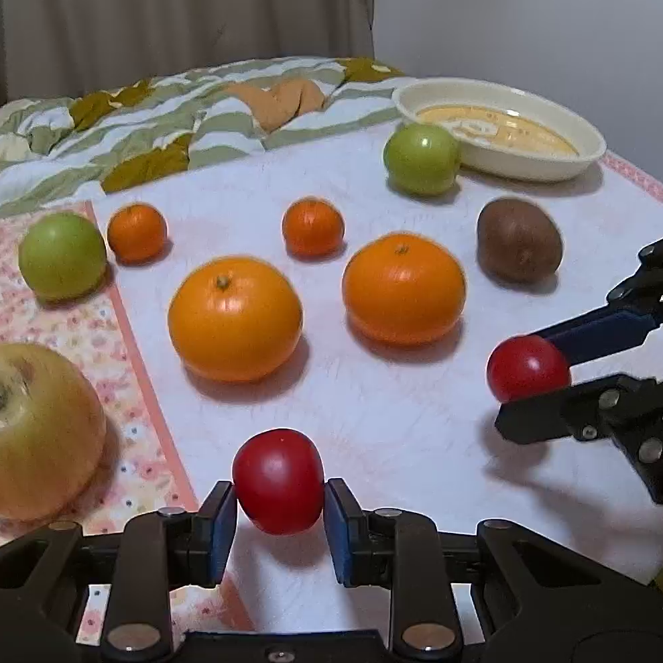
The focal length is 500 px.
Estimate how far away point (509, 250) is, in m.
0.247
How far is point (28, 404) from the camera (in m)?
0.160
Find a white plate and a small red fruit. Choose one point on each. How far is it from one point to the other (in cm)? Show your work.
White plate: pixel (421, 95), depth ≈ 41.8 cm
Small red fruit: pixel (275, 467), depth ≈ 14.5 cm
Gap in the image plane ≈ 33.2 cm
Depth gap = 41.8 - 14.5 = 27.3 cm
Straight-line distance = √(gap in the image plane² + depth gap²) = √(33.2² + 27.3²) = 43.0 cm
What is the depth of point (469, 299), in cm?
25.9
